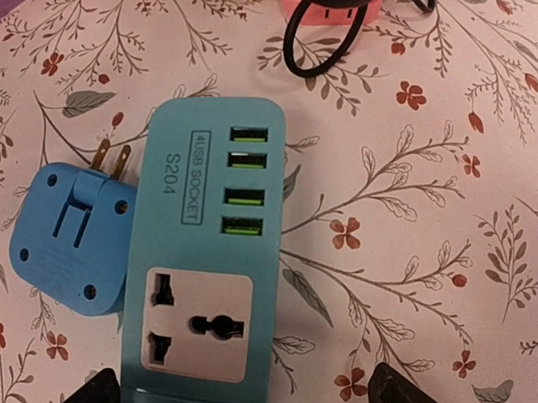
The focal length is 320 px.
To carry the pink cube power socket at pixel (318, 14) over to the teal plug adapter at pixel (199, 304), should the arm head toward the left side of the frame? yes
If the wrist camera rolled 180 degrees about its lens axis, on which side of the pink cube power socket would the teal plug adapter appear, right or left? right
